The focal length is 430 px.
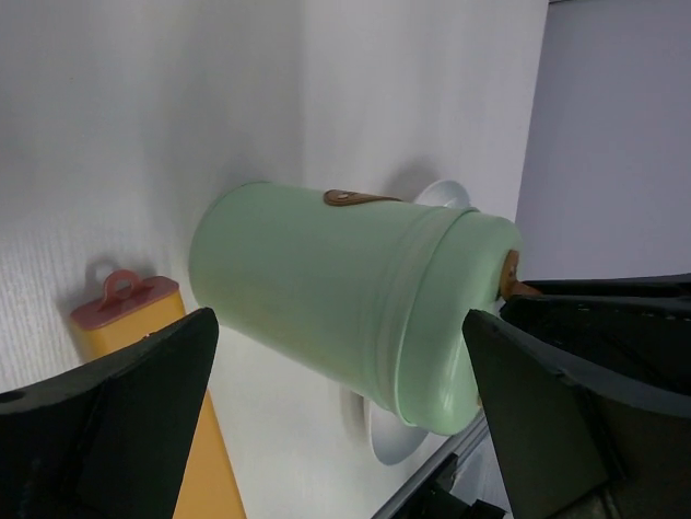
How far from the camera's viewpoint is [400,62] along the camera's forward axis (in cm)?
38.0

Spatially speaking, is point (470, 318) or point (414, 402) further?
point (414, 402)

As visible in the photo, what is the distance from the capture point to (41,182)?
0.193m

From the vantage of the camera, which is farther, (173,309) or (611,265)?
(611,265)

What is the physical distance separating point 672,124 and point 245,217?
68.1 centimetres

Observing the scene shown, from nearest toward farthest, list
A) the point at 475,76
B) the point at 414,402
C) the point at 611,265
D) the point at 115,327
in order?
the point at 414,402 < the point at 115,327 < the point at 475,76 < the point at 611,265

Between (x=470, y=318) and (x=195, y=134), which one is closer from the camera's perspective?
(x=470, y=318)

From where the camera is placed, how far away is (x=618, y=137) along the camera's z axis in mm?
664

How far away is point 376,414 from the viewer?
46.0 cm

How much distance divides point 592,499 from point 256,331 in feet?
0.613

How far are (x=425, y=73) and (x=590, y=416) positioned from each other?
400mm

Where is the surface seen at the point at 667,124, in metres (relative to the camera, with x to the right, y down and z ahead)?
(0.478, -0.200, 0.624)

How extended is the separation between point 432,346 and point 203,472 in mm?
188

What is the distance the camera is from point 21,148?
0.185m

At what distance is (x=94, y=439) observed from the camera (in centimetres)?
7.7

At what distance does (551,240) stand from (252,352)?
626 mm

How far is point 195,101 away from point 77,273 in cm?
11.2

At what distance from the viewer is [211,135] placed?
0.253 m

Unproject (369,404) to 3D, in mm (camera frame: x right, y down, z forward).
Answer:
(23, 143, 417)

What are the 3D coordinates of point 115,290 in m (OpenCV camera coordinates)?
(-0.119, 0.016, 0.221)

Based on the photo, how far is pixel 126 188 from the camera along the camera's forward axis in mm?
222

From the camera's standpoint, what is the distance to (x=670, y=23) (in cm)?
60.3

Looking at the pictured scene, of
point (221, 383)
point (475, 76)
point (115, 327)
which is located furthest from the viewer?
point (475, 76)
